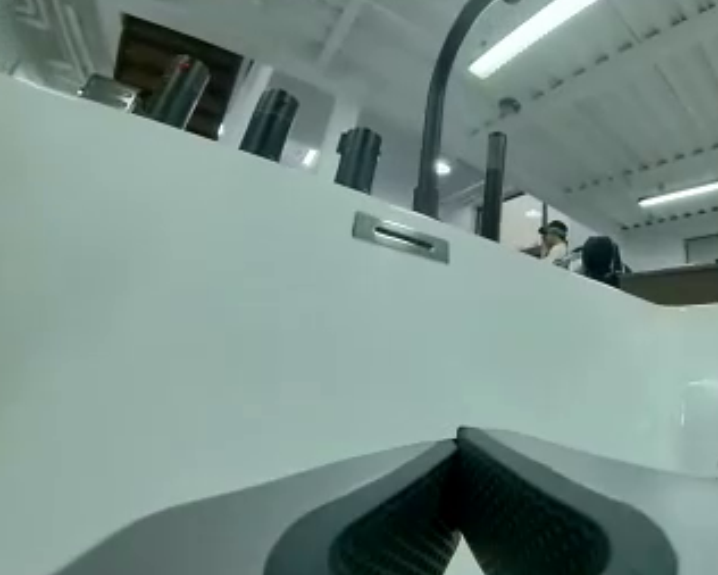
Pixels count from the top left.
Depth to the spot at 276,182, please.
11.9 inches

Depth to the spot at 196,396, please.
10.0 inches

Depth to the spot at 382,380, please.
12.0 inches

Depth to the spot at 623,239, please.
170.6 inches

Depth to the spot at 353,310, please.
12.1 inches

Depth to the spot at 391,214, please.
13.3 inches

